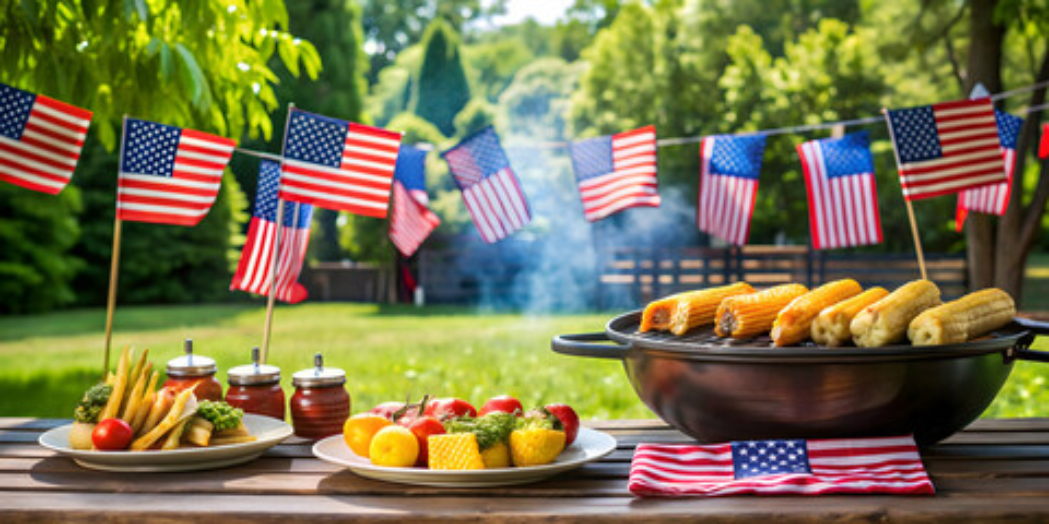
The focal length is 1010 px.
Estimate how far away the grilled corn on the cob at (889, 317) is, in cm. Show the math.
Endpoints: (852, 342), (939, 290)
Physical span ≈ 22.3 cm
Apparent span = √((939 − 852)² + (342 − 290)²) = 101 px
Distance = focal length × physical span / apparent span = 1010 × 22.3 / 101 = 223.0 cm
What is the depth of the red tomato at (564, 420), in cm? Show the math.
Endpoints: (548, 404), (571, 444)
Physical span ≈ 10.8 cm
Apparent span = √((571 − 548)² + (444 − 404)²) = 46 px
Distance = focal length × physical span / apparent span = 1010 × 10.8 / 46 = 237.1 cm
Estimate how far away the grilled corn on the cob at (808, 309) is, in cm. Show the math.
Endpoints: (774, 345), (850, 278)
Physical span ≈ 22.8 cm
Apparent span = √((850 − 774)² + (345 − 278)²) = 101 px
Distance = focal length × physical span / apparent span = 1010 × 22.8 / 101 = 228.0 cm
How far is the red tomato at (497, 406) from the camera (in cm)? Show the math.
Endpoints: (478, 410), (523, 409)
Physical span ≈ 10.8 cm
Apparent span = √((523 − 478)² + (410 − 409)²) = 45 px
Distance = focal length × physical span / apparent span = 1010 × 10.8 / 45 = 242.4 cm
